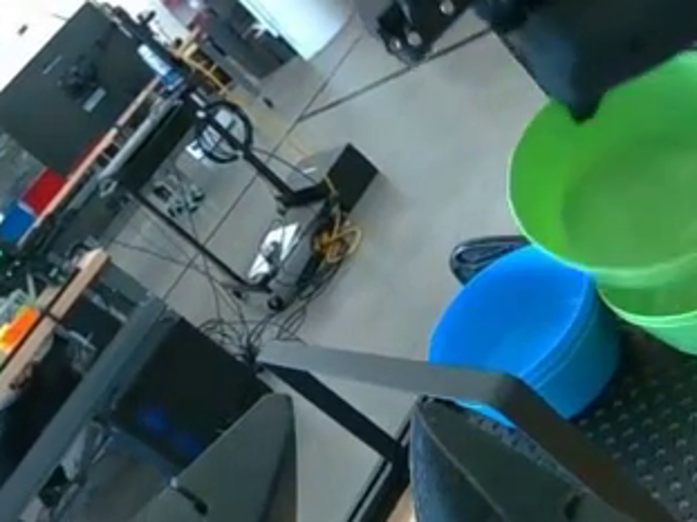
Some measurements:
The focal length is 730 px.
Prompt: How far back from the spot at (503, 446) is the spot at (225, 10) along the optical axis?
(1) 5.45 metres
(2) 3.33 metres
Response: 1

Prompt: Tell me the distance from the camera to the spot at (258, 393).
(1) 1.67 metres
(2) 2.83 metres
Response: 2

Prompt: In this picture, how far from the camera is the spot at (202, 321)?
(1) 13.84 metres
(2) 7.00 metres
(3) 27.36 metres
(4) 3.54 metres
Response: 4

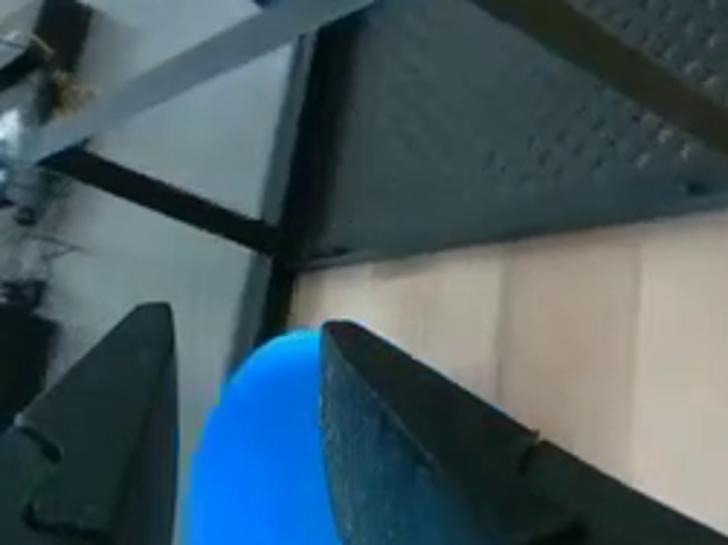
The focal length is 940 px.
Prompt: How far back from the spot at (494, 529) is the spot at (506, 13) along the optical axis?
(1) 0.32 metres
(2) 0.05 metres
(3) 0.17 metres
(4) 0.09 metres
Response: 3

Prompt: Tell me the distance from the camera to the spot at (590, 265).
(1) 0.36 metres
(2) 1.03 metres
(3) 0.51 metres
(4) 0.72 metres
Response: 1

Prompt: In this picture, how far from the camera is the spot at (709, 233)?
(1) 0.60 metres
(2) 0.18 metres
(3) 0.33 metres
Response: 3

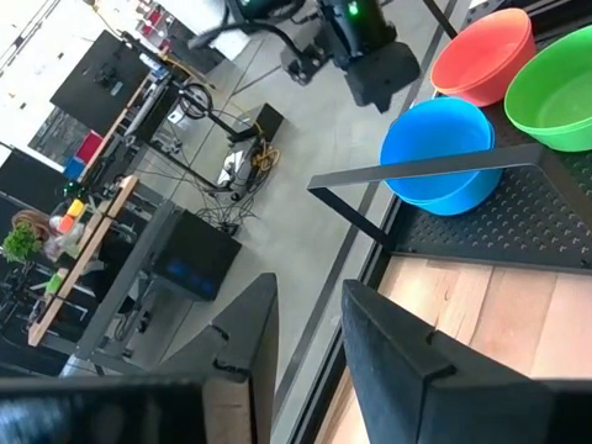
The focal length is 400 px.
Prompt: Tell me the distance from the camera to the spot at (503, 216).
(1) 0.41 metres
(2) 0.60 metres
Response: 1

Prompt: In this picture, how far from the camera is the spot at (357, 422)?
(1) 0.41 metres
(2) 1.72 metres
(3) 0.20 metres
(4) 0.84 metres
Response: 1

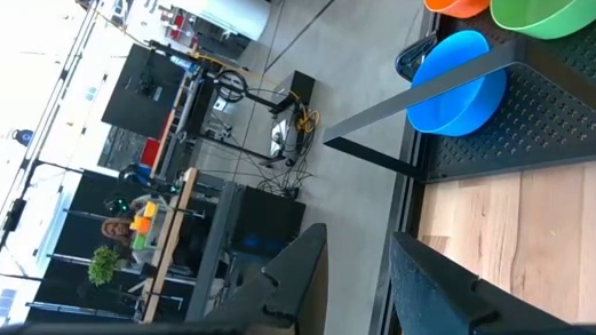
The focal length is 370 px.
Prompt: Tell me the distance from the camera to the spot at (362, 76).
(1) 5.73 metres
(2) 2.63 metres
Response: 2

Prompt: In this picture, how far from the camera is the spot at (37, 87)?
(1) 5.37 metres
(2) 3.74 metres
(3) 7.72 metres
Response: 2

